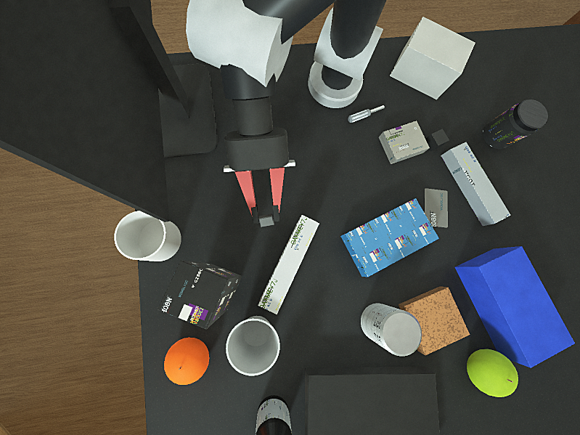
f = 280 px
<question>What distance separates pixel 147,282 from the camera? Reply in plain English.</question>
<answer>In camera coordinates, pixel 147,282 has a depth of 56.3 centimeters.</answer>
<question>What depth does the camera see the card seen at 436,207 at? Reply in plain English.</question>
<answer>From the viewpoint of this photo, the card seen at 436,207 is 63.4 centimeters away.</answer>
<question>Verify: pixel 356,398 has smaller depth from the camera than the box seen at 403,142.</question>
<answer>yes</answer>
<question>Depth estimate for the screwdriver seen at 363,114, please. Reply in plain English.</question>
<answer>From the look of it, the screwdriver seen at 363,114 is 64.6 centimeters from the camera.</answer>
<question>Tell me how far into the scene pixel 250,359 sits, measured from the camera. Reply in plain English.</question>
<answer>The z-distance from the camera to pixel 250,359 is 48.9 centimeters.</answer>
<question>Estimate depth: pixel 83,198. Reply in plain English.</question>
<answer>Measured from the camera, pixel 83,198 is 133.5 centimeters away.</answer>
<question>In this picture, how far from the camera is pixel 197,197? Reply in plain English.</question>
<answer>The camera depth at pixel 197,197 is 60.1 centimeters.</answer>
